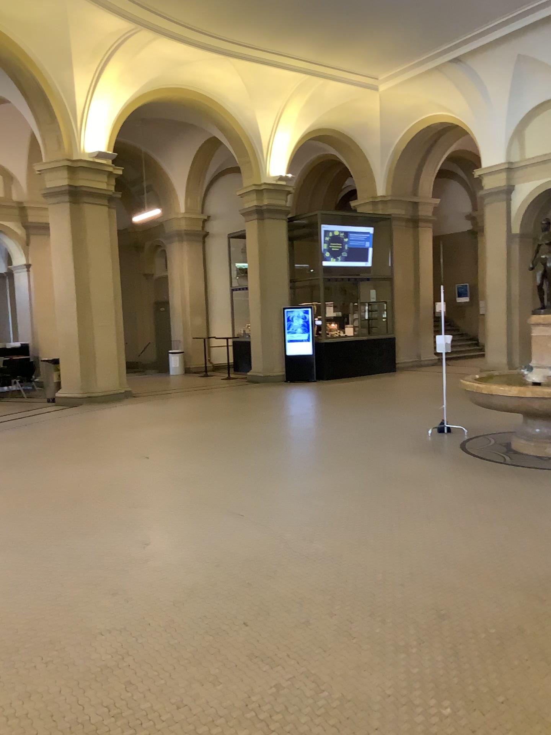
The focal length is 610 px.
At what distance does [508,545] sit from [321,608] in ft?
4.97

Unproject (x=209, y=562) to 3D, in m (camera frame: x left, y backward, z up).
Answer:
(0.42, -3.95, -1.32)

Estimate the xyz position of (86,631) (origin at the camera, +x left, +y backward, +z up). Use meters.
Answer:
(0.97, -3.14, -1.40)

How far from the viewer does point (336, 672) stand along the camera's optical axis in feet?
8.95

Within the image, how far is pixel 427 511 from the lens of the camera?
476 cm

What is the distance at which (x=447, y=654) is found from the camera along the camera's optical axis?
2830mm

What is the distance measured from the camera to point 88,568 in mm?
3924

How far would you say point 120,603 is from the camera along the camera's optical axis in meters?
3.44

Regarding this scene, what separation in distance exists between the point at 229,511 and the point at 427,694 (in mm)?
2580

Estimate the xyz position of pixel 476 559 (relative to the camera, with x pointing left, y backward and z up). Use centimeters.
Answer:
(-128, -386, -127)

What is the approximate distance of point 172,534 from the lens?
14.7 ft

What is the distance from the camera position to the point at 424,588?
3.50 metres

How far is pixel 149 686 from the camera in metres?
2.67

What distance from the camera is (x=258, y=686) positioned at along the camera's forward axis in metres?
2.64
